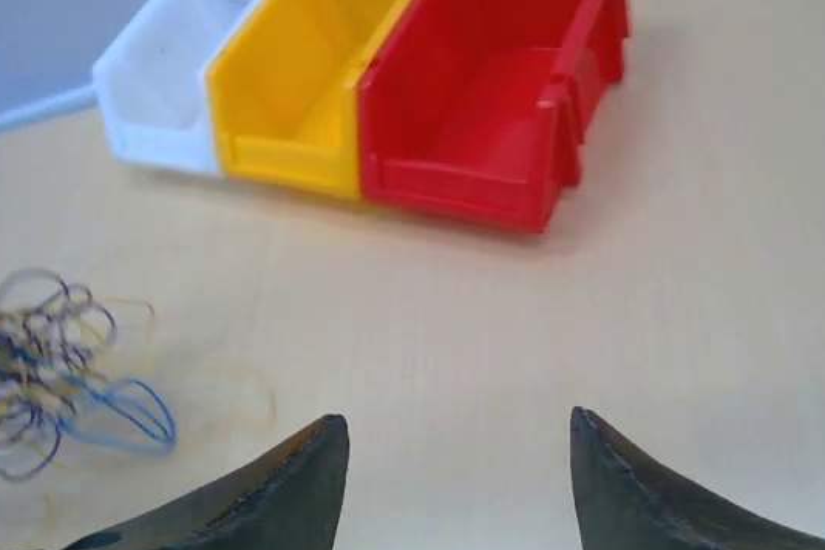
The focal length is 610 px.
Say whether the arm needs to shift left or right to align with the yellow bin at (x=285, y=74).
left

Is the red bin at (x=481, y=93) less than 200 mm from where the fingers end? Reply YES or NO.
NO

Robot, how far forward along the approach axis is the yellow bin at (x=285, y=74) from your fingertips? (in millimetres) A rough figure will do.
approximately 354 mm

